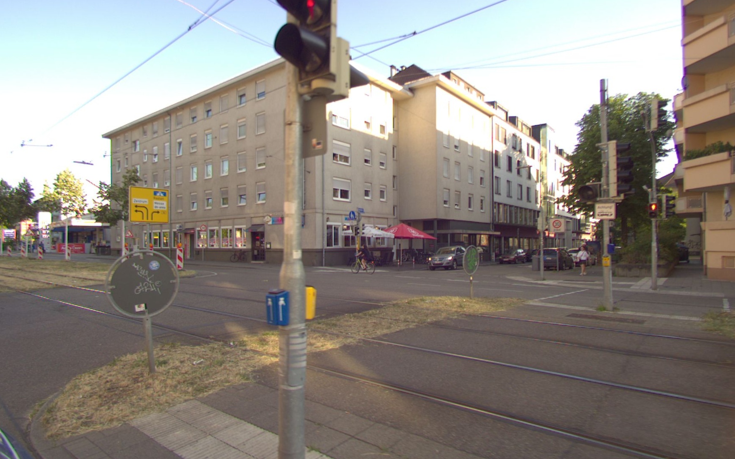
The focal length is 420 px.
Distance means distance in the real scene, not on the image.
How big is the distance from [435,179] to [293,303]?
95.7 feet

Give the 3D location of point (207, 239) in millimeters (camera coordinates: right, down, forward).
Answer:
(-14455, 831, 37710)

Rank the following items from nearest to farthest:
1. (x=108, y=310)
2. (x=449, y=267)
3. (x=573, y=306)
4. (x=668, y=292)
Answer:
1. (x=108, y=310)
2. (x=573, y=306)
3. (x=668, y=292)
4. (x=449, y=267)

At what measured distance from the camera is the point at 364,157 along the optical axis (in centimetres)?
3449

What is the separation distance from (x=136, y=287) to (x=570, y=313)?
42.4ft

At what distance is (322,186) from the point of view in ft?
98.8

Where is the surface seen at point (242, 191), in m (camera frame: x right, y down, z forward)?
(-10.39, -3.03, 34.74)

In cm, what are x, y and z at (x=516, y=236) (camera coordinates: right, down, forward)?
(1863, 84, 5403)

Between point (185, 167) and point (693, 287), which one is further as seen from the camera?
point (185, 167)

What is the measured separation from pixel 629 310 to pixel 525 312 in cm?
256

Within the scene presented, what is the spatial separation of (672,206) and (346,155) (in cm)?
2152

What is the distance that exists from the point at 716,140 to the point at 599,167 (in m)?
17.0

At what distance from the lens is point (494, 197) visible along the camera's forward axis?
48.2 meters

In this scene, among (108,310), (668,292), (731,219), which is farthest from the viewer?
(731,219)

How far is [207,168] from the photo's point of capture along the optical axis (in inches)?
1519

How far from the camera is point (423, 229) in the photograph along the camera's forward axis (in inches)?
1629

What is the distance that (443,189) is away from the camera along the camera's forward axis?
38506mm

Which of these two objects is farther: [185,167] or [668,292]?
[185,167]

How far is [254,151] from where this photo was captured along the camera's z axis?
3376 centimetres

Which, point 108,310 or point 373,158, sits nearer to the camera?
point 108,310

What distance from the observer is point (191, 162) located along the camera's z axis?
39.5 meters

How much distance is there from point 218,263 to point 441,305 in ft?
101

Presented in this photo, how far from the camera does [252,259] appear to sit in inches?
1335
